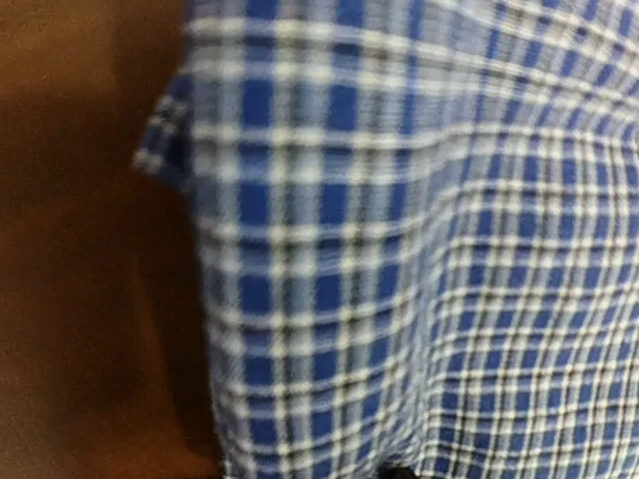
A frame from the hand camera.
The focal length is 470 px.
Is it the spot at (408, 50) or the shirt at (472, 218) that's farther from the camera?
the shirt at (472, 218)
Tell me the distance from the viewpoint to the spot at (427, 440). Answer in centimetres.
roughly 10.0 centimetres
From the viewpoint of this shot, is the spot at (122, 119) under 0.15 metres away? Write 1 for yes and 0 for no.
1
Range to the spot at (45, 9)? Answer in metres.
roughly 0.067 metres
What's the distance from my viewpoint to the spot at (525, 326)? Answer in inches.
roughly 3.8 inches
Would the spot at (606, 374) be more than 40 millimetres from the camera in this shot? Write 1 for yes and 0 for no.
1
